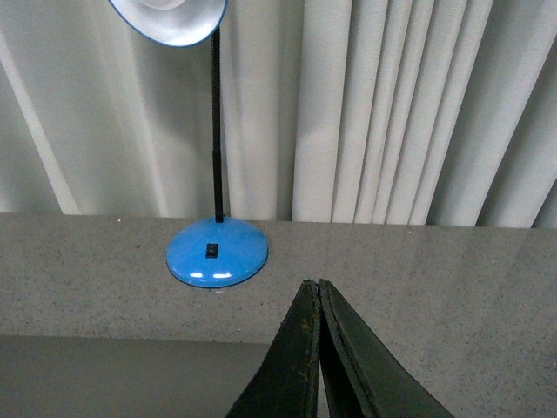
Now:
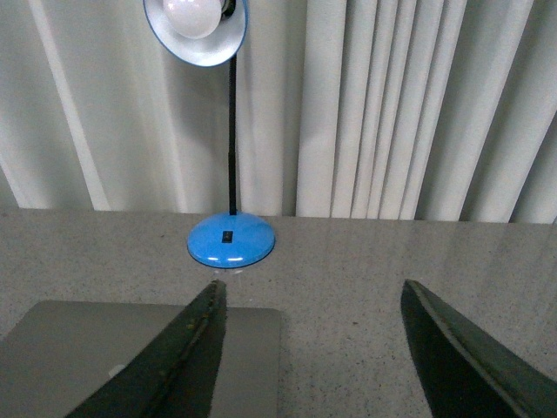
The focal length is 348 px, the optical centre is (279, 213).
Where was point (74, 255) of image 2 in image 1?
[33, 271]
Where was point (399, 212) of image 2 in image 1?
[409, 216]
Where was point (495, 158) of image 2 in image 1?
[521, 156]
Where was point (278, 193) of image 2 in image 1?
[271, 195]
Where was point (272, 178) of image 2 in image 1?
[265, 179]
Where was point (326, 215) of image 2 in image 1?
[327, 220]
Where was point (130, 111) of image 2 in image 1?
[98, 99]
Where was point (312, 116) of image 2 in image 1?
[312, 107]
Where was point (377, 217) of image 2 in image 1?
[384, 222]
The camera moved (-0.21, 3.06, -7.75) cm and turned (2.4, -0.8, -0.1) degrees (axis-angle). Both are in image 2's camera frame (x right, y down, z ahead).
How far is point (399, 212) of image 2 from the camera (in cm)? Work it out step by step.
In image 1: (409, 216)
Lens distortion: small
Corrected for the turn = (409, 216) rotated by (-2.4, 0.8, 0.1) degrees = (415, 231)
Disparity in y = 231 - 212 = 19 px
Pixels from centre = 231 - 213 = 18 px
Depth = (focal length · move down - pixels from centre · move ahead) / disparity = (348 · 3.06 - 18 · (-7.75)) / 19 = (1064.88 - (-139.5)) / 19 = 1204.38 / 19 = 63.4 cm
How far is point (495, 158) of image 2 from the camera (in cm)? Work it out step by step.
In image 1: (521, 156)
Lens distortion: small
Corrected for the turn = (521, 156) rotated by (-2.4, 0.8, 0.1) degrees = (527, 171)
Disparity in x = 527 - 495 = 32 px
Pixels from centre = 527 - 279 = 248 px
Depth = (focal length · move right - pixels from centre · move ahead) / disparity = (348 · (-0.21) - 248 · (-7.75)) / 32 = (-73.08 - (-1922)) / 32 = 1848.92 / 32 = 57.8 cm
